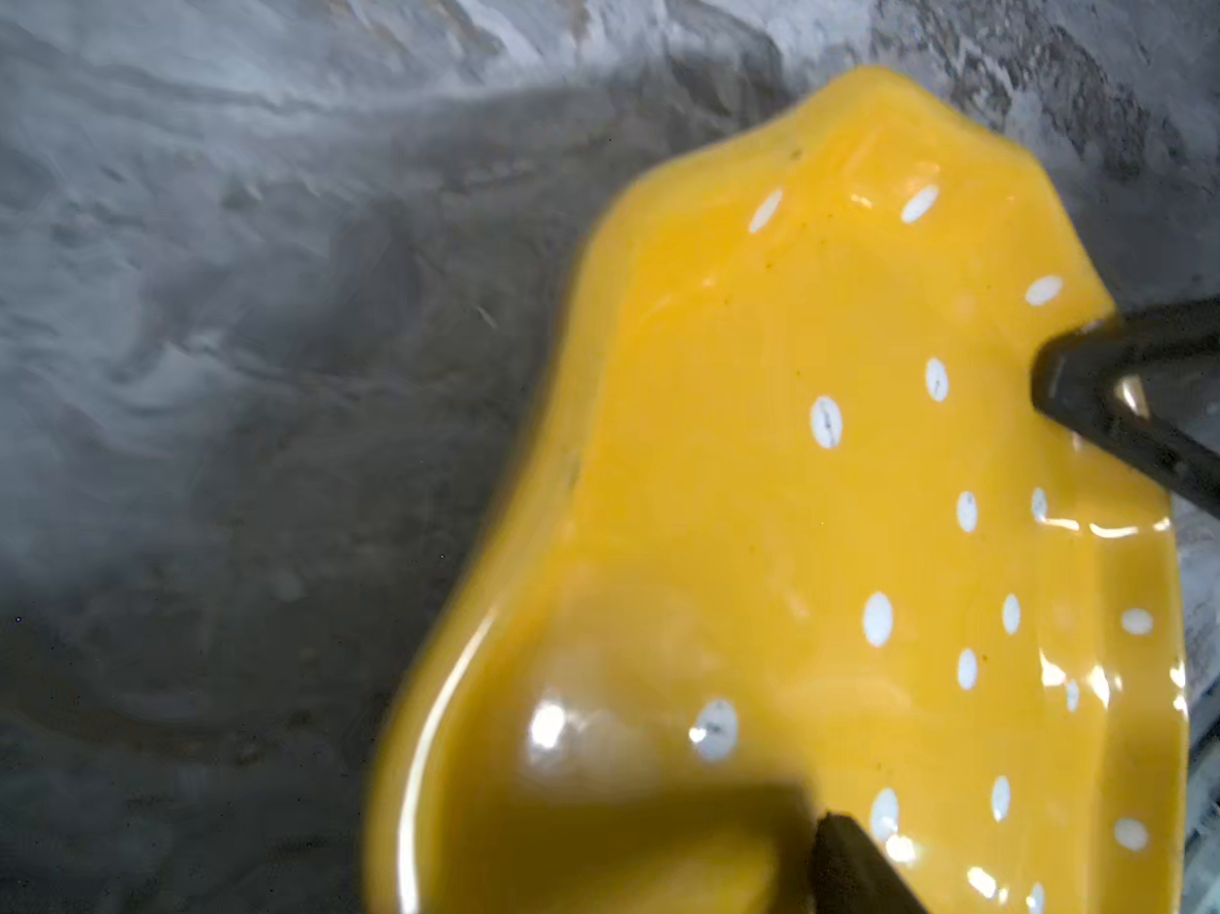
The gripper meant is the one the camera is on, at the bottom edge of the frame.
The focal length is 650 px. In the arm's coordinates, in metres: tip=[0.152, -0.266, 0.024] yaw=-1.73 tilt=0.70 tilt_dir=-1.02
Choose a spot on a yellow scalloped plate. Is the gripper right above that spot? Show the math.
Yellow scalloped plate: at (817, 589)
Spot straight below the gripper: (651, 859)
Offset right in the picture: about 0.031 m
Offset up in the picture: about 0.034 m
Picture right, in the arm's axes = (cos(yaw), sin(yaw)) = (cos(-1.73), sin(-1.73)) = (-0.159, -0.987)
Picture up, in the arm's axes = (-sin(yaw), cos(yaw)) = (0.987, -0.159)
Move = offset right * picture right + offset up * picture up = 0.031 * (-0.159, -0.987) + 0.034 * (0.987, -0.159) = (0.029, -0.036) m
Target = tip + move = (0.152, -0.266) + (0.029, -0.036) = (0.181, -0.302) m
Length of the move = sqrt(0.029^2 + (-0.036)^2) = 0.046 m
Lined up (within 0.02 m)? 0.046 >= 0.02, so no
